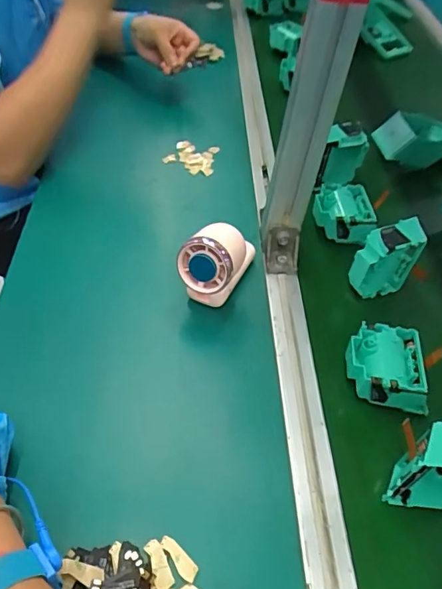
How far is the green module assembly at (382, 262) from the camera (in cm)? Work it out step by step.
Opposite edges: (413, 216), (365, 299)
Actual span ≈ 10.7 cm
Apparent span = √((413 - 365)² + (299 - 216)²) = 96 px
Focal length ≈ 470 px
Distance from the camera = focal length · actual span / apparent span = 470 · 10.7 / 96 = 52.4 cm
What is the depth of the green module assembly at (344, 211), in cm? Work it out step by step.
Opposite edges: (312, 215), (375, 215)
Actual span ≈ 8.2 cm
Apparent span = 375 - 312 = 63 px
Distance from the camera = focal length · actual span / apparent span = 470 · 8.2 / 63 = 61.2 cm
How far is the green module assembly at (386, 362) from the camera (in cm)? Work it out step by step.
Opposite edges: (386, 324), (386, 407)
Actual span ≈ 8.0 cm
Apparent span = 407 - 324 = 83 px
Distance from the camera = focal length · actual span / apparent span = 470 · 8.0 / 83 = 45.3 cm
